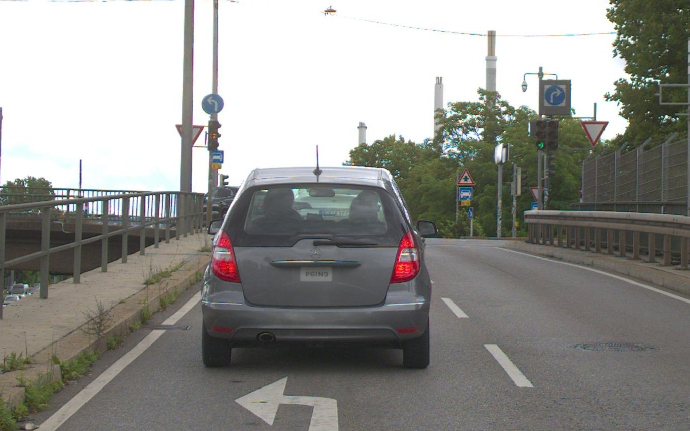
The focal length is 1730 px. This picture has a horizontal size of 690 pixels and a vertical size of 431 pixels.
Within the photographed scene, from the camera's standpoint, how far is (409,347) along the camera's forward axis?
12533mm

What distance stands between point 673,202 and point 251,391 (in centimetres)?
2016

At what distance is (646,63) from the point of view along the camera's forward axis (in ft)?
118

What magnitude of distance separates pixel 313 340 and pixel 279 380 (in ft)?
1.47

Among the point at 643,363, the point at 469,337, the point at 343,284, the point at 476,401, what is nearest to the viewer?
the point at 476,401

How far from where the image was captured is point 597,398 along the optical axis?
11980mm

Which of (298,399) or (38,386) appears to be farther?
(298,399)

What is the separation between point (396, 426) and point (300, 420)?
23.9 inches

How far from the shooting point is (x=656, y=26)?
38.3 metres

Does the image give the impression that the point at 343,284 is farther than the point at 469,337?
No

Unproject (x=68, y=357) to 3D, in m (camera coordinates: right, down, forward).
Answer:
(-2.05, 1.04, 12.91)

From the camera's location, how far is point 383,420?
420 inches

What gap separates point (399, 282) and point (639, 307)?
8.43 metres

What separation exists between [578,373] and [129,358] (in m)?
3.63

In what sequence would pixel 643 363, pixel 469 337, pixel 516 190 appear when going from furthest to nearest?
pixel 516 190, pixel 469 337, pixel 643 363

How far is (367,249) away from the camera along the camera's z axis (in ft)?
41.1

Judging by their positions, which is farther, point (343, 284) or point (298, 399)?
point (343, 284)

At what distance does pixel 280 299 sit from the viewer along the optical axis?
12573mm

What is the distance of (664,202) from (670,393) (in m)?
19.7

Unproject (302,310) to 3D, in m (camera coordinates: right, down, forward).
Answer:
(-0.30, 0.68, 12.54)

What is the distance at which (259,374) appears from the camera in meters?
13.1

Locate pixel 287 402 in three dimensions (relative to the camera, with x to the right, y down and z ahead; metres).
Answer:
(-0.38, 1.22, 11.46)

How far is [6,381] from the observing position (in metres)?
11.4
